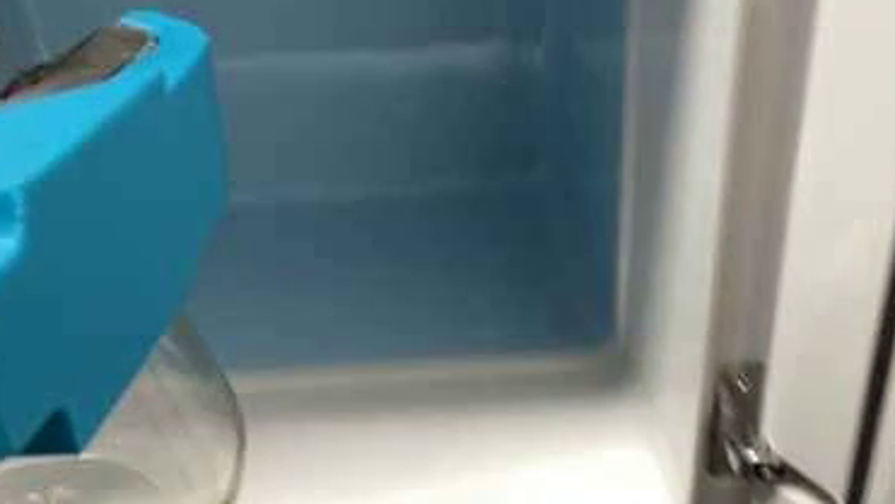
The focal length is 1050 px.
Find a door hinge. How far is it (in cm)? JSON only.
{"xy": [739, 449], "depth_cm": 25.2}
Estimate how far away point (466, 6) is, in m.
0.408
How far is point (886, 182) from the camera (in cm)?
19.8
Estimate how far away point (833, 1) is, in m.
0.200
